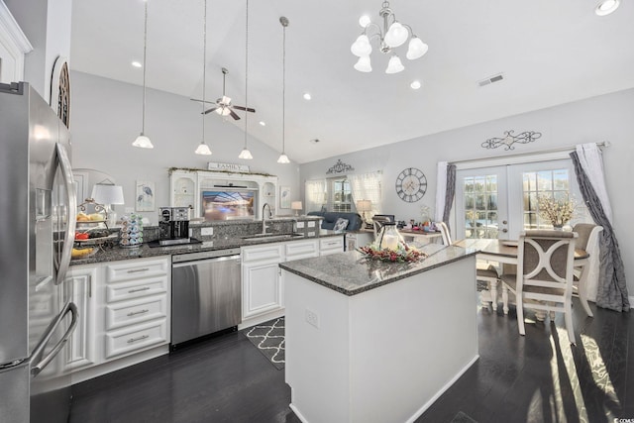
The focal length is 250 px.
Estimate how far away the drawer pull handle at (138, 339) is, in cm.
207.0
